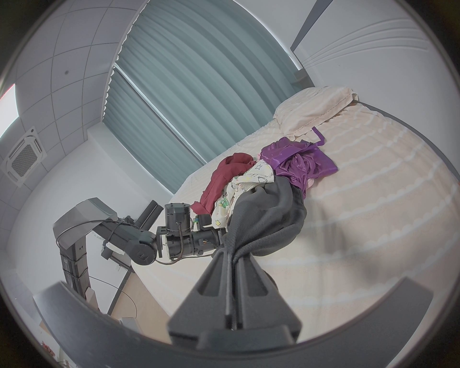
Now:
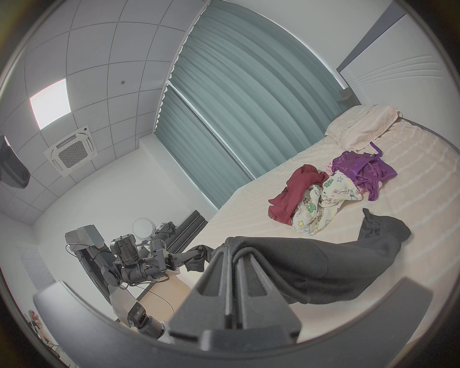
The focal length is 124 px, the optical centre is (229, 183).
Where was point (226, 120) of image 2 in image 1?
[173, 104]
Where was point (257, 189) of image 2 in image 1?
[203, 177]
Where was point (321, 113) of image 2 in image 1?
[273, 96]
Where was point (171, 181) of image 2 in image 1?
[124, 172]
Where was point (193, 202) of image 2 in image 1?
[149, 192]
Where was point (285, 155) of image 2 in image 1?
[235, 139]
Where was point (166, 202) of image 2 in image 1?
[121, 195]
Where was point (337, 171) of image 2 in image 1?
[259, 162]
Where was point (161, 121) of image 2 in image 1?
[109, 108]
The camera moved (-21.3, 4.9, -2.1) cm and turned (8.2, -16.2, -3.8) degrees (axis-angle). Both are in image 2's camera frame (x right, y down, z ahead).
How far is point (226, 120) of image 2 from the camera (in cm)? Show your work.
In image 1: (173, 104)
Lens distortion: too large to triangulate
Estimated depth ≈ 182.1 cm
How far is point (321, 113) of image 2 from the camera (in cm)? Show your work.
In image 1: (273, 96)
Lens distortion: too large to triangulate
Estimated depth ≈ 113.4 cm
